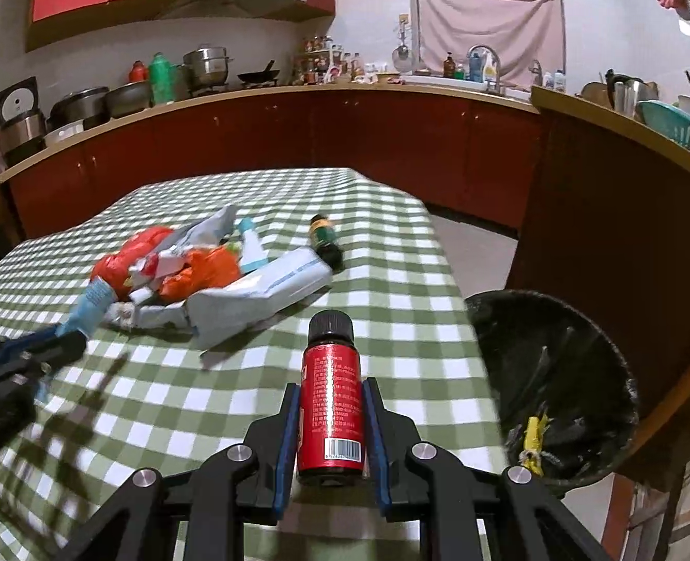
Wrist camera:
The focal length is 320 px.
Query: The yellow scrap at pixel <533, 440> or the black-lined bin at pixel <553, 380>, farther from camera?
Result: black-lined bin
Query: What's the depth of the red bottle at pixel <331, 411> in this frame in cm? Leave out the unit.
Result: 9.5
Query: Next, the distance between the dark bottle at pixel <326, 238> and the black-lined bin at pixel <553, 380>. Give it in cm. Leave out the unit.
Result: 29.8
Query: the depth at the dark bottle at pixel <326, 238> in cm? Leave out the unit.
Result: 24.4
